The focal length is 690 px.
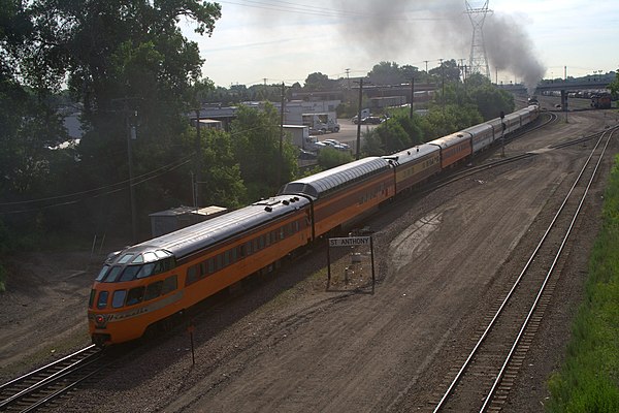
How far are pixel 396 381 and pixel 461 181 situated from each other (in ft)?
114

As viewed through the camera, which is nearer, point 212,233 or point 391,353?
point 391,353

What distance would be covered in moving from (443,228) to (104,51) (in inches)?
909

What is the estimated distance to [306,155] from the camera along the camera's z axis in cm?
6875

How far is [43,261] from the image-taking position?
3262cm

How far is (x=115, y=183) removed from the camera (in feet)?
127

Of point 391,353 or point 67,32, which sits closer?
point 391,353

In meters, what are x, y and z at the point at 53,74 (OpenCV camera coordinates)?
(-16.12, -8.27, 43.41)

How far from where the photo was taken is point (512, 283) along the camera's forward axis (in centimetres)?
2497

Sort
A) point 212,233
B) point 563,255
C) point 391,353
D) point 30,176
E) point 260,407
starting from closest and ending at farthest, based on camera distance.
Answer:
point 260,407 → point 391,353 → point 212,233 → point 563,255 → point 30,176

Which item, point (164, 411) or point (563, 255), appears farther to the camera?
point (563, 255)

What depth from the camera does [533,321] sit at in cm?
2072

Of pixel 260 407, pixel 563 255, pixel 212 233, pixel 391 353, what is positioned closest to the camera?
pixel 260 407

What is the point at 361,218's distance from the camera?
122ft

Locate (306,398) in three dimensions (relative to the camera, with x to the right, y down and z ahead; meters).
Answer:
(-0.06, 4.41, 15.91)

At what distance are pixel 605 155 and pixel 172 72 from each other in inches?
1526

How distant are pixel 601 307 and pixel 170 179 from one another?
85.3 ft

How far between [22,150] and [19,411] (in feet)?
86.3

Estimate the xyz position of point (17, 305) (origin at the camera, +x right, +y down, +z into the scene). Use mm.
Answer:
(-11177, 3765, 26375)

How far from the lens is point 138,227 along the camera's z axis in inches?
1489

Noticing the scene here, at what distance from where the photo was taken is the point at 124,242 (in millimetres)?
36469

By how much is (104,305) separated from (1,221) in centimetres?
1869

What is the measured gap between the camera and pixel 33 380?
18125 millimetres
